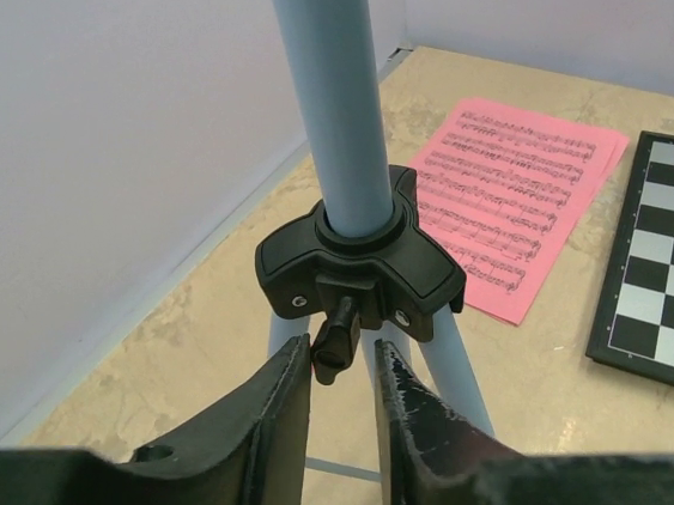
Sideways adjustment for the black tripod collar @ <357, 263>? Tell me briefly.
Looks like 0.5 centimetres to the right.
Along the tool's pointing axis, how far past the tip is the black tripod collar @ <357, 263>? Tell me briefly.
About 0.8 centimetres.
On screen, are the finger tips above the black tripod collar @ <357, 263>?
No.
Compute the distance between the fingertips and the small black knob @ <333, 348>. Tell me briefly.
My estimate: 1.8 centimetres.
